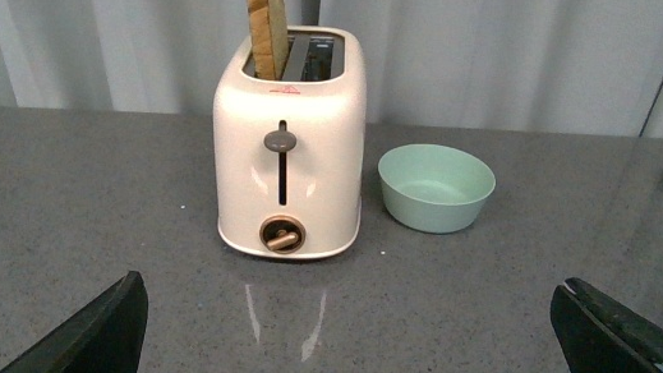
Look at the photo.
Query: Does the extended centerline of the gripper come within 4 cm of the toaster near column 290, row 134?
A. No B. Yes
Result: A. No
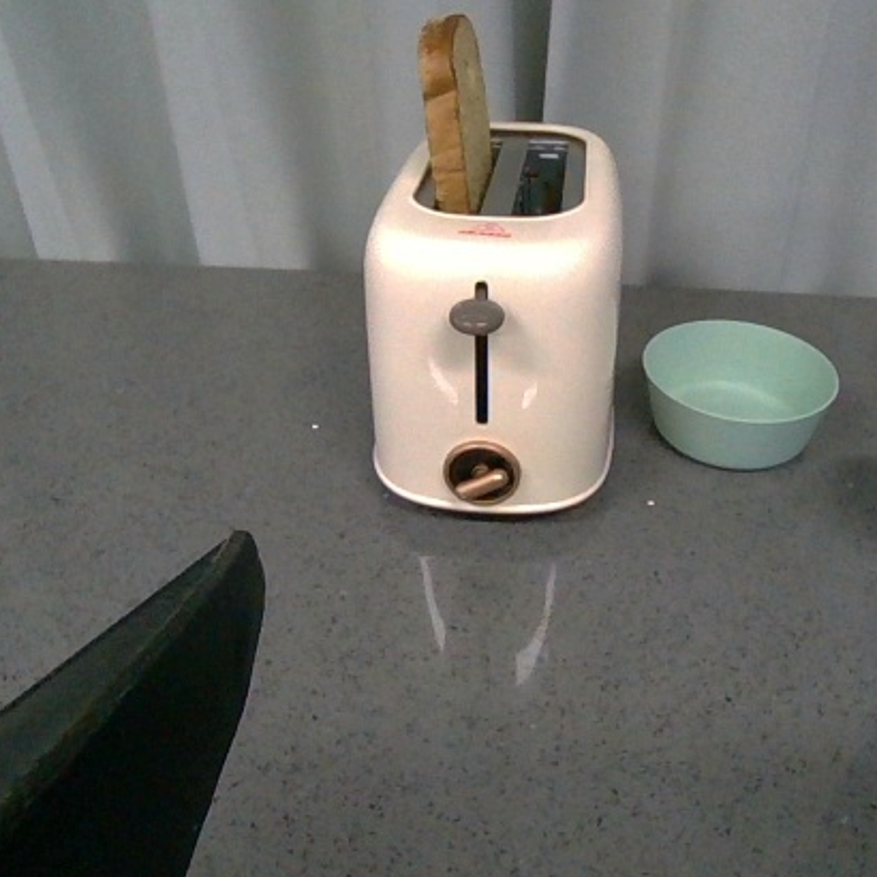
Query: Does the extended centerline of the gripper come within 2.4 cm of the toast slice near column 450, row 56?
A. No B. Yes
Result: A. No
